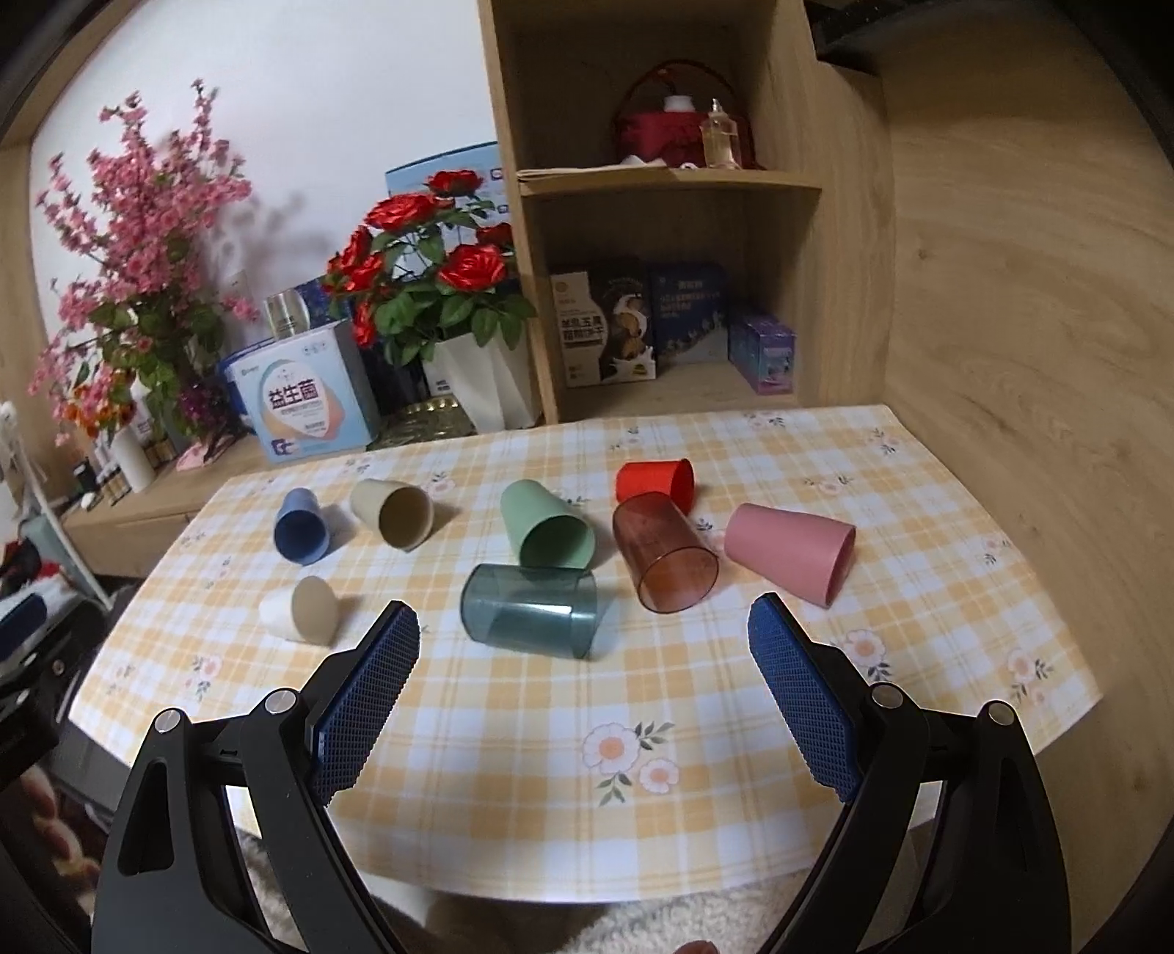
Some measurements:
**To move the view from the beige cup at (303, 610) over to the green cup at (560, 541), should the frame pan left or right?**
right

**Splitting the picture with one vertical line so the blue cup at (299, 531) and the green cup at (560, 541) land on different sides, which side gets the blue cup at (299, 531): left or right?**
left

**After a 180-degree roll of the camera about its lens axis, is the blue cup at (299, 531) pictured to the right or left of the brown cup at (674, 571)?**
right

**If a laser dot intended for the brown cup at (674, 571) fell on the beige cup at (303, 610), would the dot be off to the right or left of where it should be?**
left

